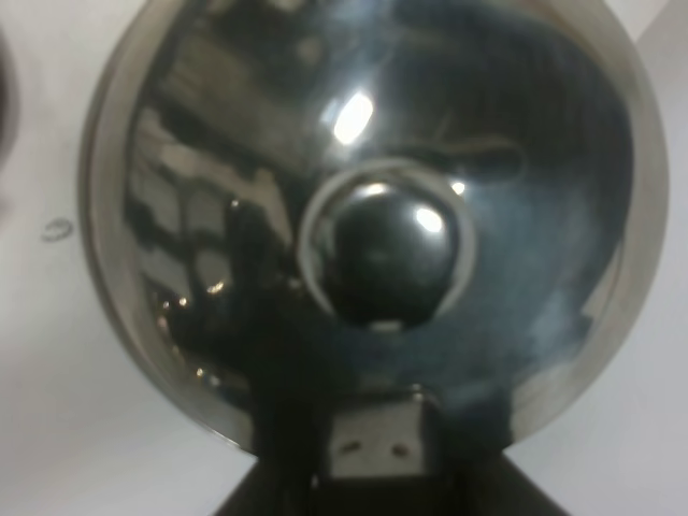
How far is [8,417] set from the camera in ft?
0.80

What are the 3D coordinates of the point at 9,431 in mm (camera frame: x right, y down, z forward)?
(-126, 64, 247)

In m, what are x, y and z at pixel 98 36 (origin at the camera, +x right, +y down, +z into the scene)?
(-0.072, -0.065, 0.193)

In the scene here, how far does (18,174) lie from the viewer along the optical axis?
0.654 ft

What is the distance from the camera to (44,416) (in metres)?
0.25

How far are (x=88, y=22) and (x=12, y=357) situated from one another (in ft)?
0.39

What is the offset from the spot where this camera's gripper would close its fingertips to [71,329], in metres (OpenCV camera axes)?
(-0.103, -0.004, 0.120)

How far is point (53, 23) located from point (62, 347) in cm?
11.6

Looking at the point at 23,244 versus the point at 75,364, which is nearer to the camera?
the point at 23,244

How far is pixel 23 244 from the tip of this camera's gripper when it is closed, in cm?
14.4

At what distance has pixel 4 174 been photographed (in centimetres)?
19.7

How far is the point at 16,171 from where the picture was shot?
19.8cm

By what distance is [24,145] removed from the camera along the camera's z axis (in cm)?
19.6

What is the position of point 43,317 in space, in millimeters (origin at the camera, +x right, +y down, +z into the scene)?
(-106, 20, 231)

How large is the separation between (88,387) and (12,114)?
11.6 cm

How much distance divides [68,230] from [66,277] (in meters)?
0.02

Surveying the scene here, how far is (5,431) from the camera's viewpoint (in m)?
0.25

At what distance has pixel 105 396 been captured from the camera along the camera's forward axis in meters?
0.27

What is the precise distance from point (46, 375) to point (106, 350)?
0.074ft

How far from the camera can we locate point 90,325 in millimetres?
245

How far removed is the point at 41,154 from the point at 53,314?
0.201 ft
